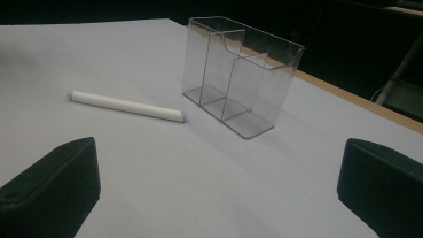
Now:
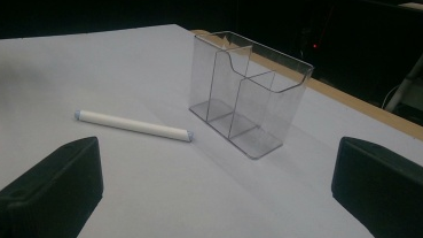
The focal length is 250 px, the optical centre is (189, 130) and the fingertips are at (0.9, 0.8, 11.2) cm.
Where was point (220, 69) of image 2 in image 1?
[214, 51]
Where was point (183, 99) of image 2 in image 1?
[177, 85]
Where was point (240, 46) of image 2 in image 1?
[233, 29]
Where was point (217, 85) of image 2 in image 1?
[210, 73]
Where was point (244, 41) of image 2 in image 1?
[237, 26]
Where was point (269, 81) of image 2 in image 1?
[262, 60]
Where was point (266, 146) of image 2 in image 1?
[258, 128]
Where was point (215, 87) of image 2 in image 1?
[208, 73]
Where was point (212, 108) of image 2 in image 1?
[205, 93]
